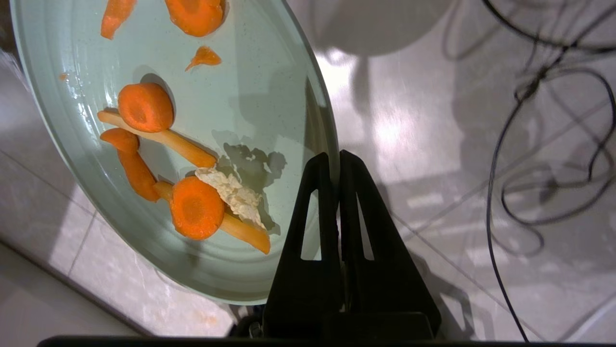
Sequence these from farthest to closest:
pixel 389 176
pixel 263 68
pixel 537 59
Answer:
pixel 389 176
pixel 537 59
pixel 263 68

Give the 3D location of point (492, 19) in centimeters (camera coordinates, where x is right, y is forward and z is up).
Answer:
(24.5, 41.0, 21.1)

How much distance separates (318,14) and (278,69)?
383mm

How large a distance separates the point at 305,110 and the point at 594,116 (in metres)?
0.503

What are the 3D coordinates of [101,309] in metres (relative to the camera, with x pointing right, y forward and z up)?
(-0.694, 1.031, -0.441)

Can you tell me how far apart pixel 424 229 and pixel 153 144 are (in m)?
0.515

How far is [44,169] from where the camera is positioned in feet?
2.539

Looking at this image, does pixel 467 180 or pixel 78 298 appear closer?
pixel 467 180

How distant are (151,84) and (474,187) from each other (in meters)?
0.513

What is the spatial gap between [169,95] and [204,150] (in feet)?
0.115

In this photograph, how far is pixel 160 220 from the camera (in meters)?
0.209

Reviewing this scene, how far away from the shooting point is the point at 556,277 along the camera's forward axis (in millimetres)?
577

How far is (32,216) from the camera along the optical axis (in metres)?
0.873

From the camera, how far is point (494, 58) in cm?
43.0

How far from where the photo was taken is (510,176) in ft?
1.639

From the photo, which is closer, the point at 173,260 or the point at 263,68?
the point at 263,68

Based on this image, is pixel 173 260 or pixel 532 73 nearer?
pixel 173 260

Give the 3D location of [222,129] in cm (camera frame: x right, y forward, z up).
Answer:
(-4.6, 16.4, 2.5)

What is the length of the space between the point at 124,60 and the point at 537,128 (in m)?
0.527

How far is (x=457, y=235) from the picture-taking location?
574mm

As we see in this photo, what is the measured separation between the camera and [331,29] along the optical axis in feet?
1.531

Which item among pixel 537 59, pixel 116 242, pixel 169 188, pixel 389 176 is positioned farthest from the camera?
pixel 116 242

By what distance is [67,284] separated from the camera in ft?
3.338
